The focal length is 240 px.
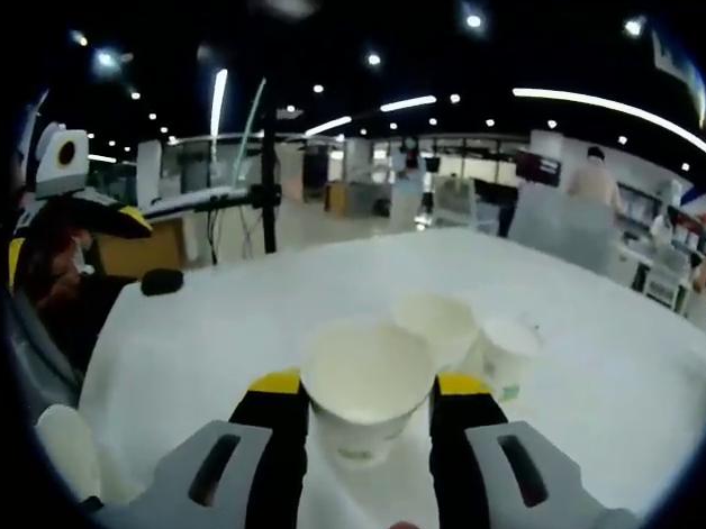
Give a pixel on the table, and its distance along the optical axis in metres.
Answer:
(219, 321), 0.277 metres

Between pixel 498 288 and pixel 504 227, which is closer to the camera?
pixel 498 288

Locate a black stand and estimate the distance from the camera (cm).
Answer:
(269, 164), 57.9 cm

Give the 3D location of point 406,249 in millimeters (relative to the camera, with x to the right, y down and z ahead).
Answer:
(138, -38, 607)

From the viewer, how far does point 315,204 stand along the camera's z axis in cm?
592.8

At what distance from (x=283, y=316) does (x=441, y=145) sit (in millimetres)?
6523

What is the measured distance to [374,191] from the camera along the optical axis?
524.8 cm

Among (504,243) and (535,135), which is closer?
(504,243)

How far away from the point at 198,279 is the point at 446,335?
442 mm

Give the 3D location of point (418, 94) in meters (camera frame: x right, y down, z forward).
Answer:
(1.217, -3.297, 3.634)

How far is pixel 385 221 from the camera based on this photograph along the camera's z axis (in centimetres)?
501.7

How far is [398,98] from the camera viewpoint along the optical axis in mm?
3885

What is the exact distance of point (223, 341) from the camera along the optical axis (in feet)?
0.79

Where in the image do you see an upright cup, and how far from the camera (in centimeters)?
(365, 382), 9.1 centimeters

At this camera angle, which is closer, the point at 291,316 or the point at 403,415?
the point at 403,415

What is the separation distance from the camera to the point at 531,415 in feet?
0.46

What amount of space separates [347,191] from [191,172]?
165.73 inches

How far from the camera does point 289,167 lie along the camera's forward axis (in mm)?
5715

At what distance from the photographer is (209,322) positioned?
0.27 meters

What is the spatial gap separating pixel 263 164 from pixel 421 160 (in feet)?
8.73
